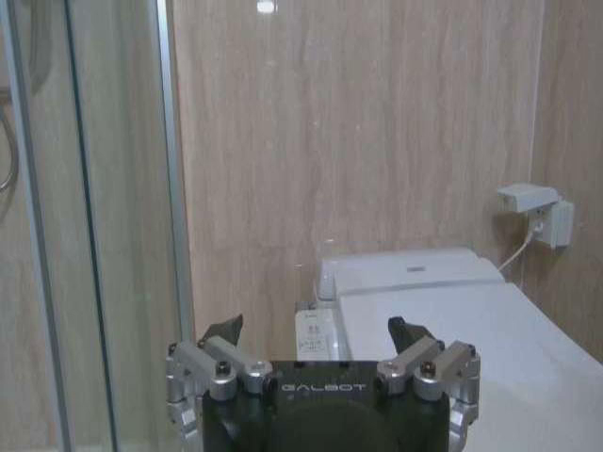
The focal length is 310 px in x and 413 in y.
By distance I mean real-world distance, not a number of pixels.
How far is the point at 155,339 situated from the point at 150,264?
147mm

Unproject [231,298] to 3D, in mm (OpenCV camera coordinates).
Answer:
(-220, 148, 913)

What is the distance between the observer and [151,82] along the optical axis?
2.527 ft

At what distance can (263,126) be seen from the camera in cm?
85.5

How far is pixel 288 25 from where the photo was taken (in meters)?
0.825

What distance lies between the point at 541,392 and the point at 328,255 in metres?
0.557

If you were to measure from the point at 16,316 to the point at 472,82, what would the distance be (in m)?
1.381

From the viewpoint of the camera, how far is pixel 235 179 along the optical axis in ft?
2.856

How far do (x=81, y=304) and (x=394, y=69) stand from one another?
0.841 meters

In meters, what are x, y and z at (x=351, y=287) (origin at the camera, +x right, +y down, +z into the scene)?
(0.100, 0.088, 0.653)

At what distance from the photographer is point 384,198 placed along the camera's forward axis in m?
0.909

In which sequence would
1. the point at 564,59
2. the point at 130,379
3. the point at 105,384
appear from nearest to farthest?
1. the point at 105,384
2. the point at 130,379
3. the point at 564,59

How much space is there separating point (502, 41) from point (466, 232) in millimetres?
423

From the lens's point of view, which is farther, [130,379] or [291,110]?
[291,110]

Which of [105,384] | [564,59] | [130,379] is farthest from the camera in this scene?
[564,59]

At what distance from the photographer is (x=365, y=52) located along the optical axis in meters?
0.846

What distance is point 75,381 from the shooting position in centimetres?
50.3

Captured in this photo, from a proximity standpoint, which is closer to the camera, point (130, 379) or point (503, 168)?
point (130, 379)

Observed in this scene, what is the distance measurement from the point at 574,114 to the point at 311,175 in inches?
27.45

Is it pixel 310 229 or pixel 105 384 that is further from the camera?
pixel 310 229

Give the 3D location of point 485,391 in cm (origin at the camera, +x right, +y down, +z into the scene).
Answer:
(27.8, 18.3, 46.8)

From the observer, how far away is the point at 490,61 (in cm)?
87.6

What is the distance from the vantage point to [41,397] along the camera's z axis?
87.0 centimetres
